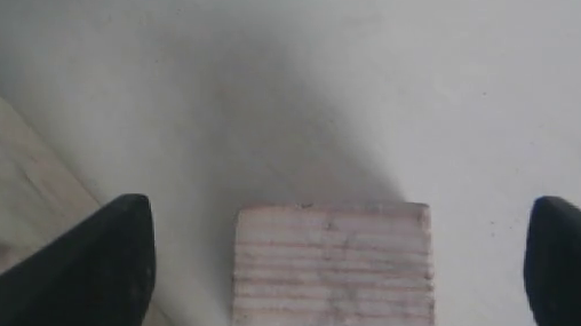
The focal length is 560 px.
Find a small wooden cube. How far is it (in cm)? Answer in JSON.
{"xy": [334, 299], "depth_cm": 13.7}
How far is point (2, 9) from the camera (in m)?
0.23
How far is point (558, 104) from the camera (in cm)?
19.7
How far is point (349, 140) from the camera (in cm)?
19.9
